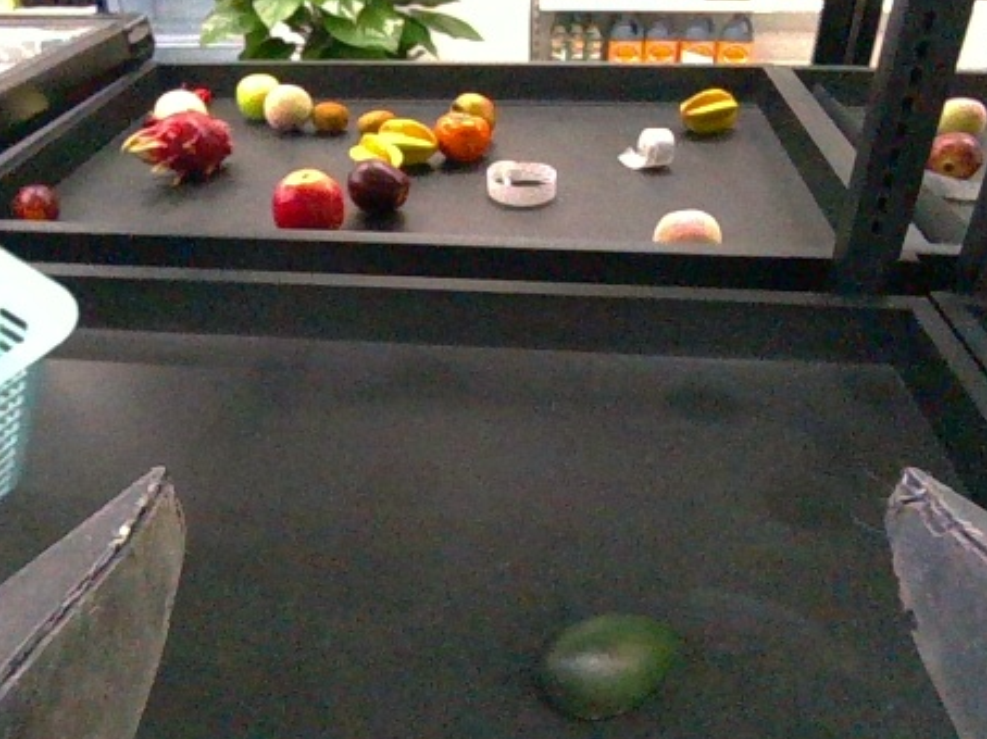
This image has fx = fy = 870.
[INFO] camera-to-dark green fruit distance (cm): 52.9
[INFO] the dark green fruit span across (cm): 6.7
